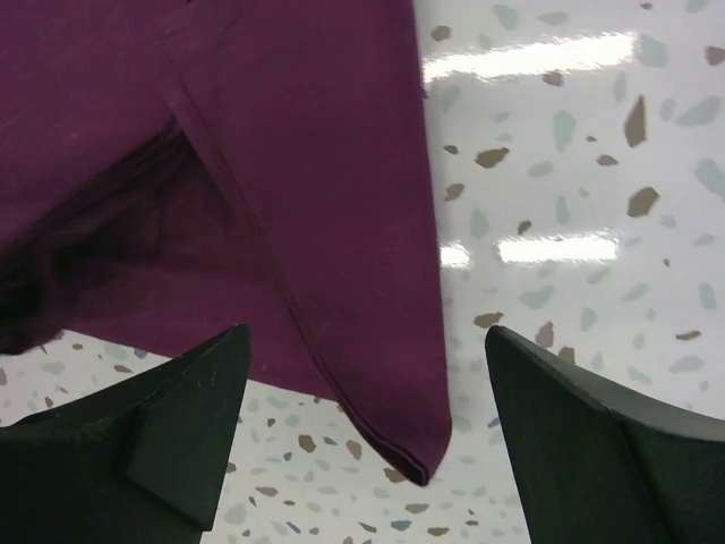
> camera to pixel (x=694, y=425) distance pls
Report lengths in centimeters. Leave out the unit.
6.6
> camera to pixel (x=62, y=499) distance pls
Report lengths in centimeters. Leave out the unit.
6.0
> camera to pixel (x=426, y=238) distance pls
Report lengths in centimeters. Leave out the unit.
27.3
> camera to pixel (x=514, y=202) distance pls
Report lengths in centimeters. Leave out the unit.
26.9
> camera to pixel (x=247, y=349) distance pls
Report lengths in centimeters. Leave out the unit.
14.6
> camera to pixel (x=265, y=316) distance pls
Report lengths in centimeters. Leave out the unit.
31.8
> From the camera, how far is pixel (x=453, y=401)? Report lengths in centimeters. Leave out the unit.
33.0
